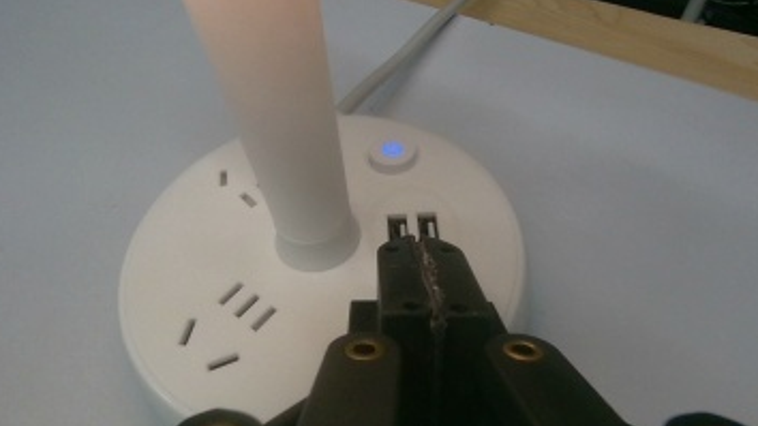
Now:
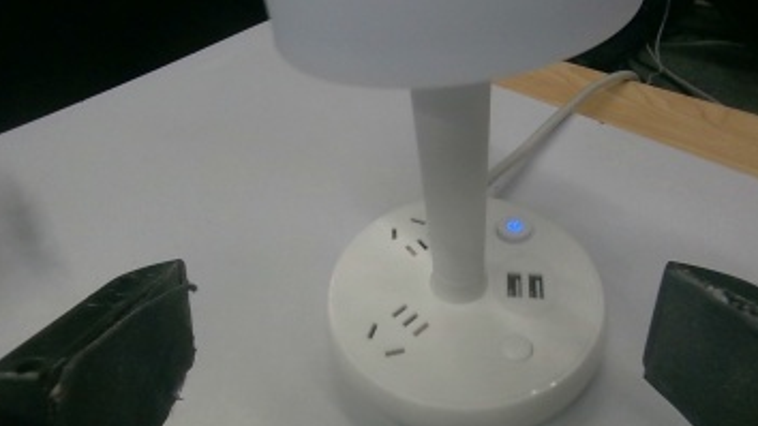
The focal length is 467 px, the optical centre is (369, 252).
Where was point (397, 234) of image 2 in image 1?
[227, 178]
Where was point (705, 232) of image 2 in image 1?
[622, 140]
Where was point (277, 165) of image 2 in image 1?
[73, 105]
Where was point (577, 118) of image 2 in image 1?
[462, 20]
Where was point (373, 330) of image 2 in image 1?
[189, 331]
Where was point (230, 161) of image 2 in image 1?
[2, 105]
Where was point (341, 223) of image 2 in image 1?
[164, 175]
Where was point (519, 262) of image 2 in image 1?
[402, 199]
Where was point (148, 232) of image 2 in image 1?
out of view
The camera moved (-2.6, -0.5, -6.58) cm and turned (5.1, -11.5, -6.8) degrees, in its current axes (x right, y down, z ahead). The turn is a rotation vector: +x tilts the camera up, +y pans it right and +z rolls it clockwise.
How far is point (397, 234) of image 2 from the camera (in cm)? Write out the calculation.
In image 1: (227, 178)
Lens distortion: small
With the camera's turn undone = (227, 178) rotated by (-5.1, 11.5, 6.8) degrees = (332, 212)
Disparity in x = 332 - 397 = -65 px
Pixels from centre = 332 - 369 = -37 px
Depth = (focal length * move right - pixels from centre * move ahead) / disparity = (467 * (-2.6) - (-37) * (-6.58)) / (-65) = (-1214.2 - 243.46) / (-65) = -1457.66 / (-65) = 22.4 cm
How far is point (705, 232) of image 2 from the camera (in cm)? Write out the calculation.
In image 1: (622, 140)
Lens distortion: small
With the camera's turn undone = (622, 140) rotated by (-5.1, 11.5, 6.8) degrees = (766, 211)
Disparity in x = 766 - 705 = 61 px
Pixels from centre = 766 - 369 = 397 px
Depth = (focal length * move right - pixels from centre * move ahead) / disparity = (467 * (-2.6) - 397 * (-6.58)) / 61 = (-1214.2 - (-2612.26)) / 61 = 1398.06 / 61 = 22.9 cm
